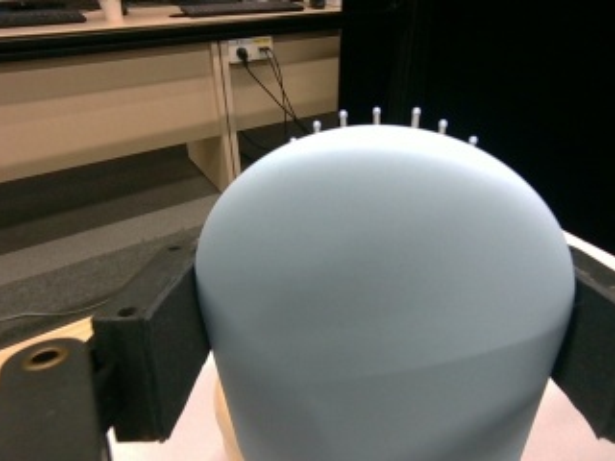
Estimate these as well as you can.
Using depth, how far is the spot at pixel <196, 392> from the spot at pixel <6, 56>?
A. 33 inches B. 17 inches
A.
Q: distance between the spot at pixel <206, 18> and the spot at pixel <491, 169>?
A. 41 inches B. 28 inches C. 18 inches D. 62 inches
D.
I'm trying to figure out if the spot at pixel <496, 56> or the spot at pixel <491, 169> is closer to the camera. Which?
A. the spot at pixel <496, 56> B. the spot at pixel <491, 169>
B.
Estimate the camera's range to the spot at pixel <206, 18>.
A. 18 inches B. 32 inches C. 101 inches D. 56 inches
D.
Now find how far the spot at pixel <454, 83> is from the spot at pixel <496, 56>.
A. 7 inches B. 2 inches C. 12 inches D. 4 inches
A.
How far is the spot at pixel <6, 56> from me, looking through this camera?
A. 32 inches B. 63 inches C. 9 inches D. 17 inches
A.
